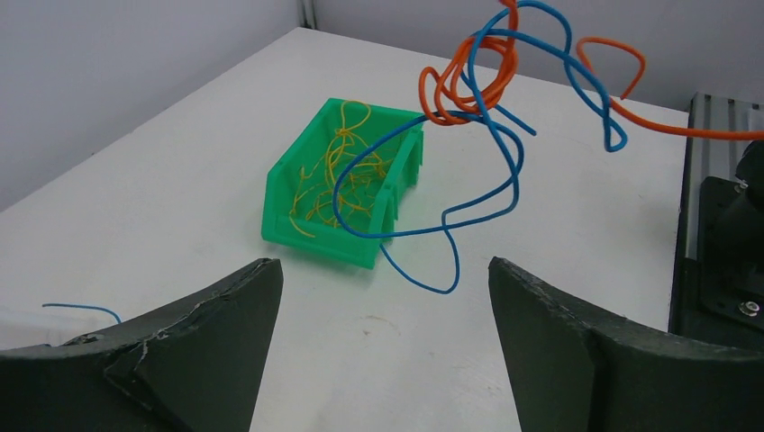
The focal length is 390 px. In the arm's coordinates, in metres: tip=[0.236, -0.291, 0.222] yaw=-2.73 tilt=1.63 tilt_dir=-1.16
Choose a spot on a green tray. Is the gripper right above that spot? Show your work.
Green tray: at (380, 200)
Going straight down, the gripper lands at: (393, 425)
Error right in the picture ≈ -0.009 m
Error up in the picture ≈ 0.163 m
Picture right, in the arm's axes = (cos(yaw), sin(yaw)) = (cos(-2.73), sin(-2.73)) = (-0.916, -0.400)
Picture up, in the arm's axes = (-sin(yaw), cos(yaw)) = (0.400, -0.916)
Move = error right · picture right + error up · picture up = -0.009 · (-0.916, -0.400) + 0.163 · (0.400, -0.916) = (0.073, -0.146) m
New position = tip + move = (0.236, -0.291) + (0.073, -0.146) = (0.309, -0.437) m
Distance to move = √(0.073² + (-0.146)²) = 0.163 m
Lined up (within 0.02 m)? 0.163 ≥ 0.02, so no
